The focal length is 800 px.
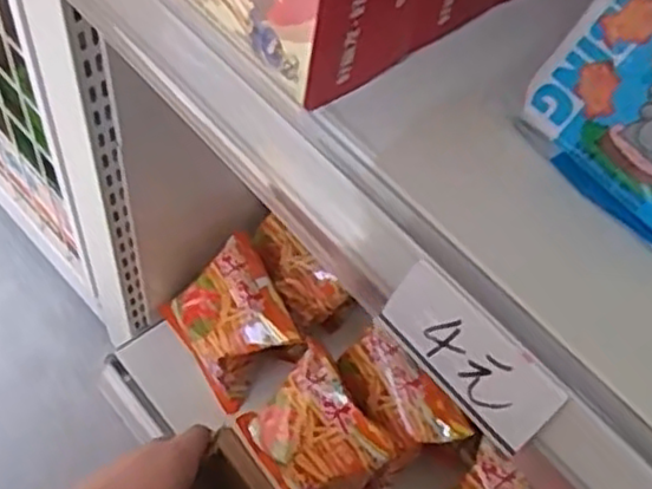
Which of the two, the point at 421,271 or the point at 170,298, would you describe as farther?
the point at 170,298

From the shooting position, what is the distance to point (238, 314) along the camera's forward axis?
77.5 centimetres

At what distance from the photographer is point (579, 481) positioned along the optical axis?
11.69 inches

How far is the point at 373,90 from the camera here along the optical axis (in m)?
0.369

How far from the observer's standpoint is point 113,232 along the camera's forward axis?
0.713 m

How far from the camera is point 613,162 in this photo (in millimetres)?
321

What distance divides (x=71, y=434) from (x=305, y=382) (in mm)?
363

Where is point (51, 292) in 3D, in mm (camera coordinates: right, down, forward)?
(-354, 62, 1010)

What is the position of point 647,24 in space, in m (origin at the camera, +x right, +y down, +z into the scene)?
(0.123, -0.085, 0.312)

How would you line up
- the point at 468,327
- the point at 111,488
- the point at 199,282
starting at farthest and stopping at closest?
the point at 199,282
the point at 111,488
the point at 468,327

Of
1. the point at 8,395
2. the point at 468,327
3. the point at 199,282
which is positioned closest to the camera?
the point at 468,327

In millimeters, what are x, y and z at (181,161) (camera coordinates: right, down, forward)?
(-146, -84, 794)

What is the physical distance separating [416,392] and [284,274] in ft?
0.624

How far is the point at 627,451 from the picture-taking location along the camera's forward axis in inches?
11.22

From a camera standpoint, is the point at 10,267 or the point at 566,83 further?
the point at 10,267

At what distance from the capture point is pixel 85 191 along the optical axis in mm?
777

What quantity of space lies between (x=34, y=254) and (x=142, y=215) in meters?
0.293

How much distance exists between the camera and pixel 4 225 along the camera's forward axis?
1.044m

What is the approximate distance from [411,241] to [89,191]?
20.85 inches

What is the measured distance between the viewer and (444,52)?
0.381m

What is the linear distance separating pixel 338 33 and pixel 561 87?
9.4cm

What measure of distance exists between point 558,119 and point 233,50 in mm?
151

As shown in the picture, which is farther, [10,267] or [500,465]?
[10,267]
